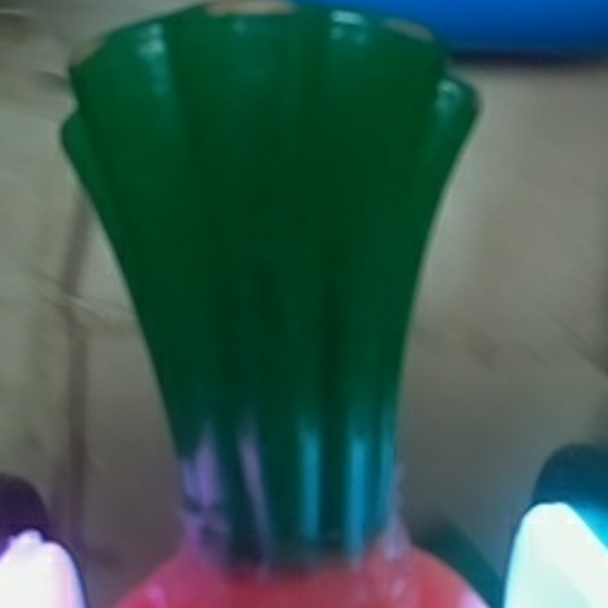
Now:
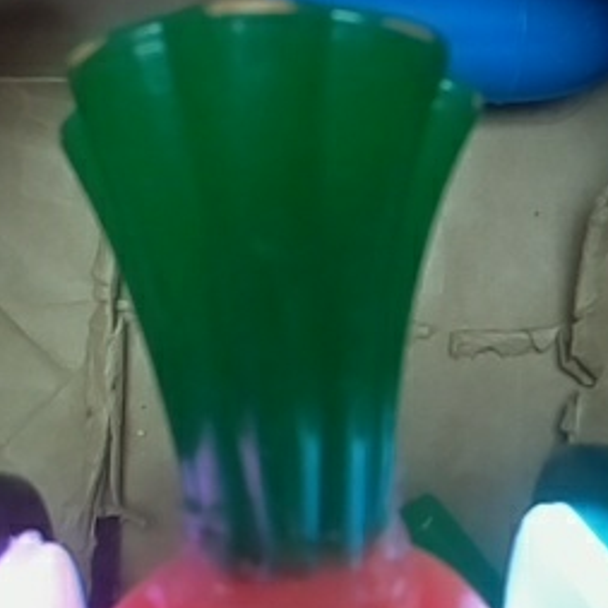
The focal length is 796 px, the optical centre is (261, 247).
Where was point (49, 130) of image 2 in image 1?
out of view
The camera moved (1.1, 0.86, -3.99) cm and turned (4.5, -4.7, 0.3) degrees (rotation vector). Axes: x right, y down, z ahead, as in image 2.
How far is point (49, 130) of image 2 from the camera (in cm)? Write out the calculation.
In image 1: out of view, so can't triangulate
Estimated depth ≈ 18.4 cm
